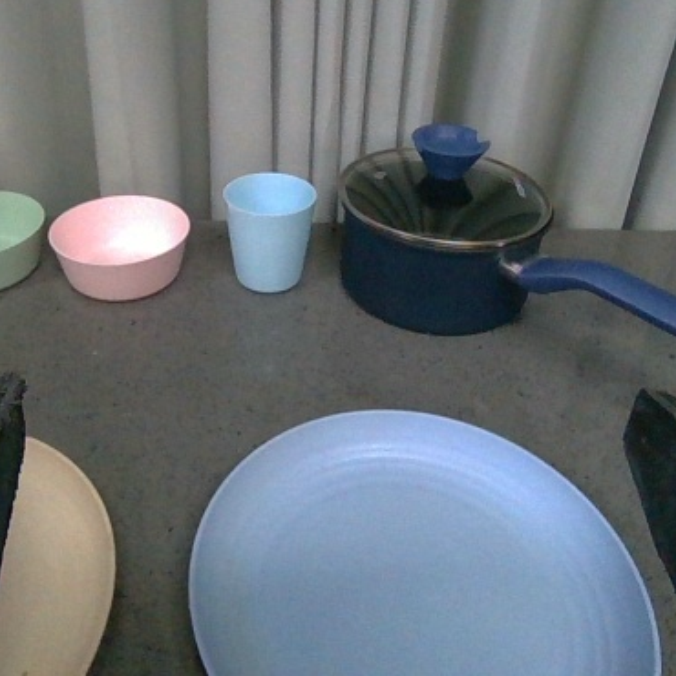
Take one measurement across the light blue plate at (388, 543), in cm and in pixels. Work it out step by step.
Real size: about 22.3 cm
Opposite edges: (194, 543), (622, 543)
Apparent size = 622 - 194 = 428 px
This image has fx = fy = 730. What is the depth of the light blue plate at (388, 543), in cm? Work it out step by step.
Distance from the camera = focal length * real size / apparent size = 730 * 22.3 / 428 = 38.0 cm
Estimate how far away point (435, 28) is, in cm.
62.7
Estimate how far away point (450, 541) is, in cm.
39.9
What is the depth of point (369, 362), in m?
0.541
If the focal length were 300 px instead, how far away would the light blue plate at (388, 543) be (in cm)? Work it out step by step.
Distance from the camera = focal length * real size / apparent size = 300 * 22.3 / 428 = 15.6 cm
